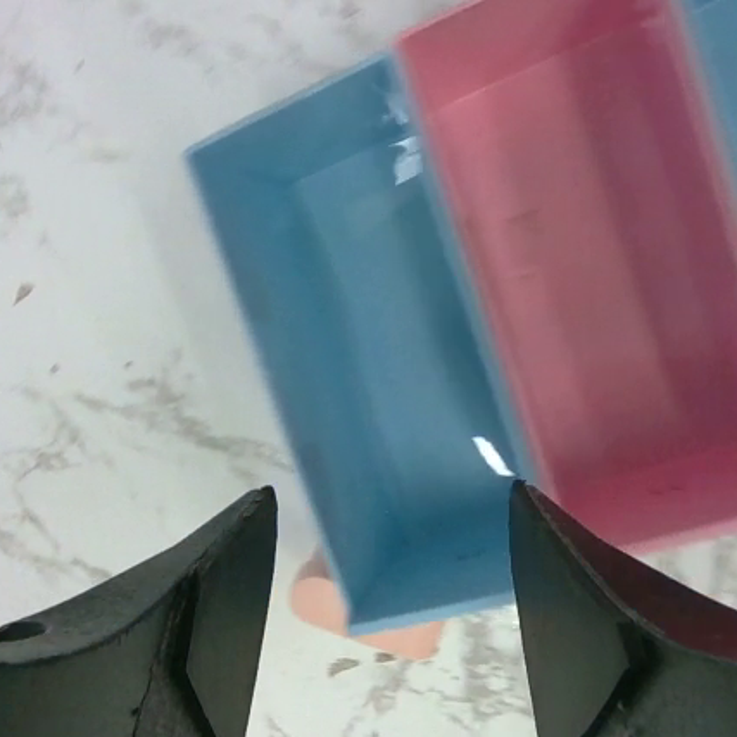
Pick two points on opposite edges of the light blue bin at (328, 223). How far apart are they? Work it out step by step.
True span ≈ 16.6 cm
Edge pixels: (286, 101), (462, 612)
Span in the image = √((462 − 286)² + (612 − 101)²) = 540 px
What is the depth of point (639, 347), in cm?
25.9
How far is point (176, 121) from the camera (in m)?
0.286
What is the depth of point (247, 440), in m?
0.303
